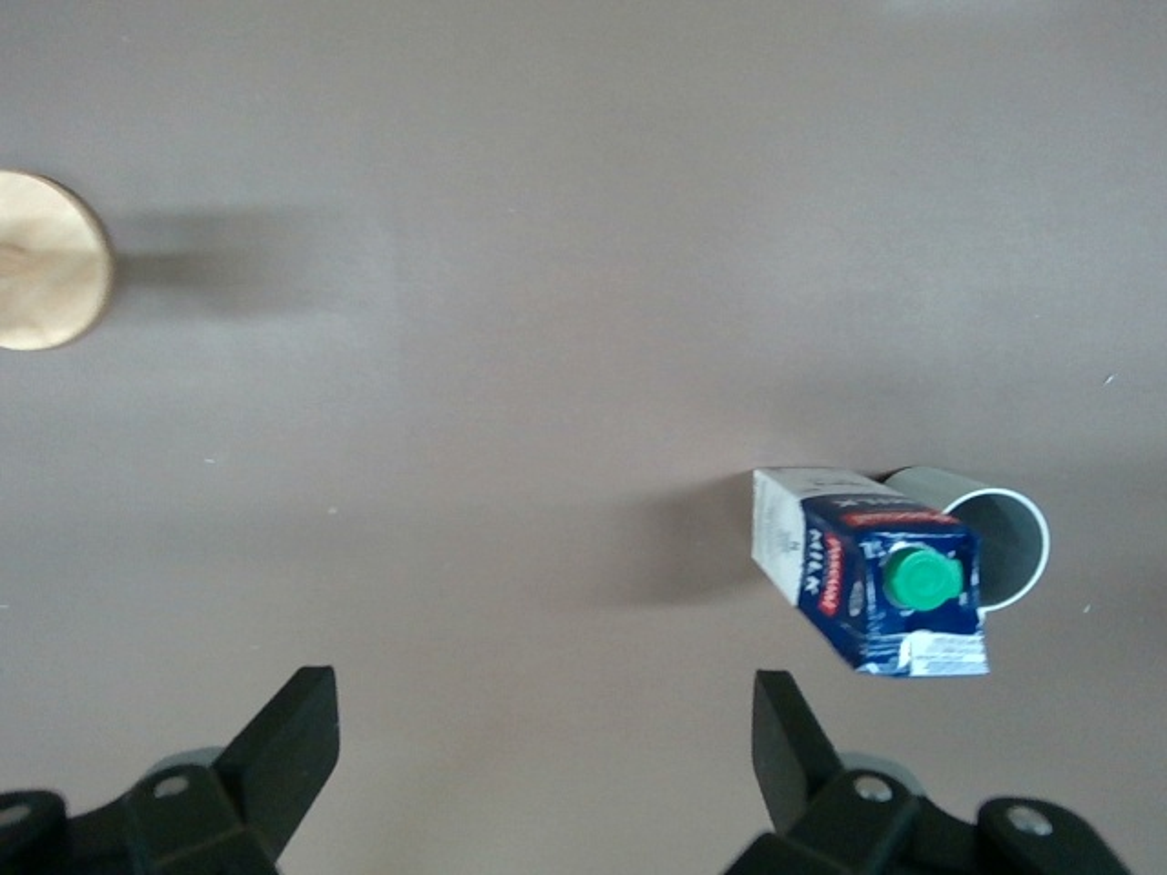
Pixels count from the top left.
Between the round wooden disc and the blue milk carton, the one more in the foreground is the blue milk carton.
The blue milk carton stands two hundred eight millimetres high.
